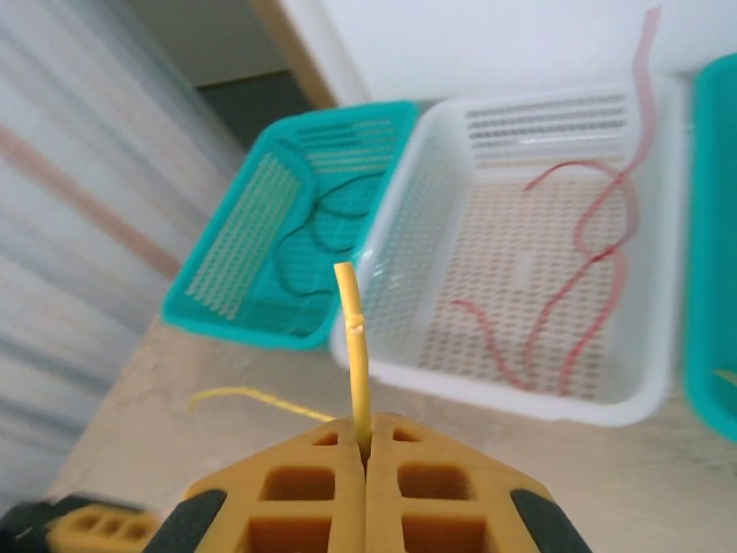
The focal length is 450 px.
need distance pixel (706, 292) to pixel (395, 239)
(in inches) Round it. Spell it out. Eleven inches.
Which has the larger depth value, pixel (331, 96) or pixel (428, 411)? Pixel (331, 96).
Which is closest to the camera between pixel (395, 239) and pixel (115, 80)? Pixel (395, 239).
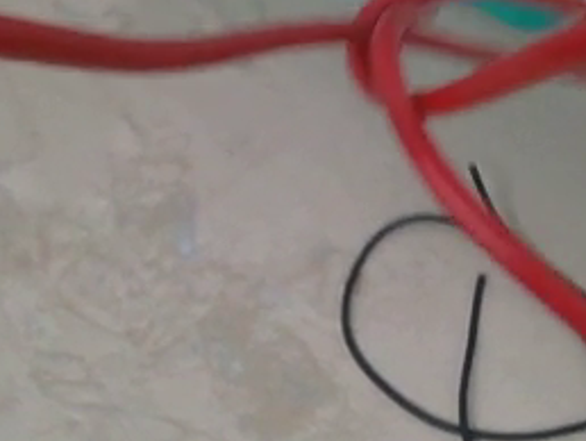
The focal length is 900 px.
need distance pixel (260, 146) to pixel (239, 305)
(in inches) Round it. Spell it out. Three inches.
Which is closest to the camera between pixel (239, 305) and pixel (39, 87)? Pixel (239, 305).
